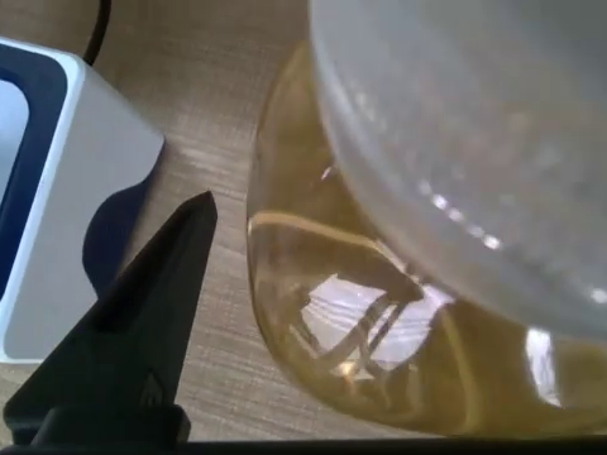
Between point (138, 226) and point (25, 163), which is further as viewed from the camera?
point (138, 226)

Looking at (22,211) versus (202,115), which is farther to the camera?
(202,115)

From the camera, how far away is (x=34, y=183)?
147 millimetres

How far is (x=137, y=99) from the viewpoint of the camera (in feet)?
0.706

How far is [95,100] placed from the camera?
158 millimetres

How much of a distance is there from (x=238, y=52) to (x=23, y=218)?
13.0 cm

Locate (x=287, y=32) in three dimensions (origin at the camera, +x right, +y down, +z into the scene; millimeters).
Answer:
(-8, -104, 221)

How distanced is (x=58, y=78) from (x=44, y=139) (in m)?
0.022

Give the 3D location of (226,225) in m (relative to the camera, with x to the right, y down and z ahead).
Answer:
(-0.035, -0.001, 0.193)

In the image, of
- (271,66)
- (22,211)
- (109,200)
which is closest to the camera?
(22,211)

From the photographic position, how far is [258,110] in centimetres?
21.0

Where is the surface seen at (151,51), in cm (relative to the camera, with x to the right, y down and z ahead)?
(-7.9, -9.3, 22.2)

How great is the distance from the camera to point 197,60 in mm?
220

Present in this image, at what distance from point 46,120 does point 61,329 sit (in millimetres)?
81

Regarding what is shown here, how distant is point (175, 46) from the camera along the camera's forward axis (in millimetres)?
223

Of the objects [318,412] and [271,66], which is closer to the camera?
[318,412]

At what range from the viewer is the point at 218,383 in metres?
0.180

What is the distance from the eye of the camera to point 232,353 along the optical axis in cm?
18.3

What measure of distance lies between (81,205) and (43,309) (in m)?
0.040

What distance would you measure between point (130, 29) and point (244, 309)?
0.530 feet

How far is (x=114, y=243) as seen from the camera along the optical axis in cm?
18.6

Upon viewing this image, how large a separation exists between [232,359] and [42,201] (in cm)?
9.5

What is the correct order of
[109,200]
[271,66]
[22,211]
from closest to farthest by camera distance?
1. [22,211]
2. [109,200]
3. [271,66]
